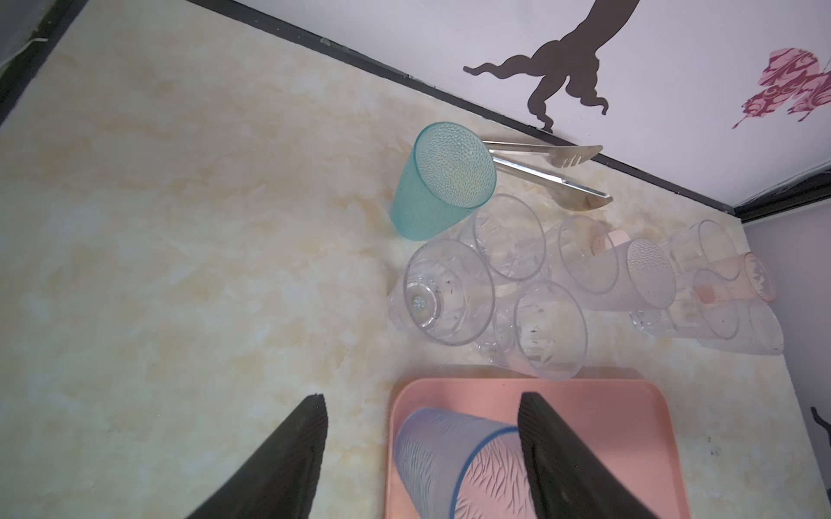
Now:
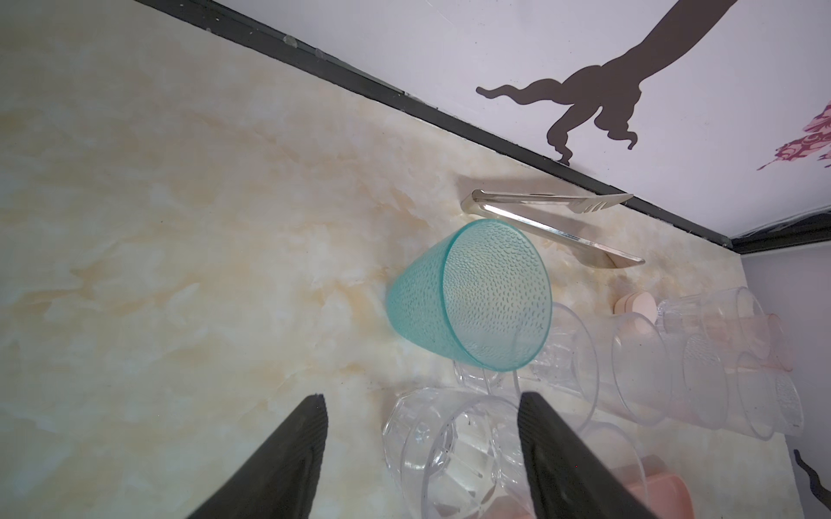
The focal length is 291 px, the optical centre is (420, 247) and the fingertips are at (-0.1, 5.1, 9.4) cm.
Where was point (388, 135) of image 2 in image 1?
[394, 101]
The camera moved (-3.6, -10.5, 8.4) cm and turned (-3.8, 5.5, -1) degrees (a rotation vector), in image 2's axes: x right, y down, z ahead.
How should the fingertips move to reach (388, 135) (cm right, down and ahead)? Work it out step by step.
Match in image 1: (394, 101)
Lens distortion: small, but non-square pixels can throw off triangulation
Depth: about 28.8 cm
Right of the camera: about -3.2 cm
Down from the camera: about -10.3 cm
From the fingertips = (right, down, depth) - fingertips = (-3.2, -10.3, 28.8) - (-0.1, 5.1, 9.4) = (-3.1, -15.4, 19.4) cm
Is that point where the fingertips would close? no
